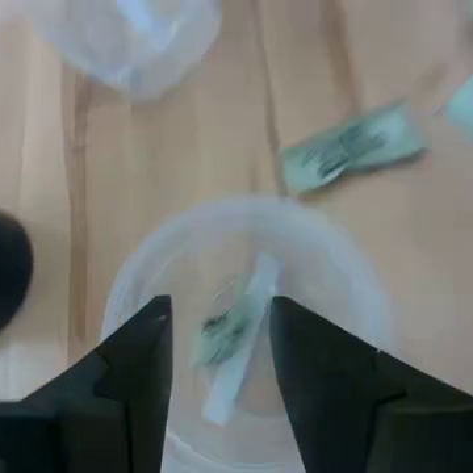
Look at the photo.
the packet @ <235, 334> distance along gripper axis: 7.6 cm
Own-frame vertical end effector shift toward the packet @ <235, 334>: Down
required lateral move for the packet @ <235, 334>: Right
